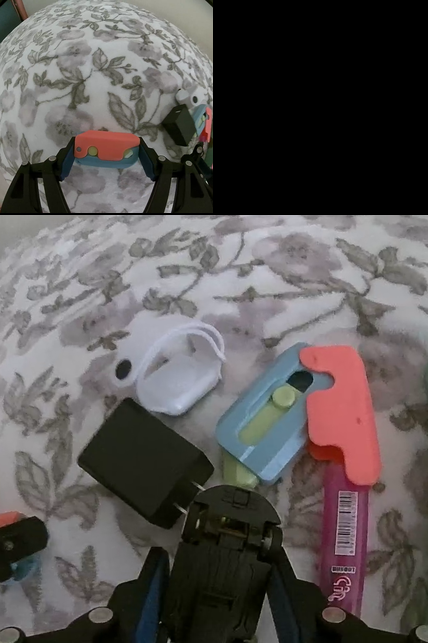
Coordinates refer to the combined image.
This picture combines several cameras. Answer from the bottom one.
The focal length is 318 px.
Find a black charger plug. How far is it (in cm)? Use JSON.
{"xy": [140, 463], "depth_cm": 13.5}
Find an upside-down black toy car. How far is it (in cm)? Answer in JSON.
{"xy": [227, 521], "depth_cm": 11.1}
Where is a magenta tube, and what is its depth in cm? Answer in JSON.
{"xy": [346, 532], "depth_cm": 11.8}
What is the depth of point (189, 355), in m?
0.181
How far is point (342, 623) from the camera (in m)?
0.070
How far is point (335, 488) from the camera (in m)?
0.125
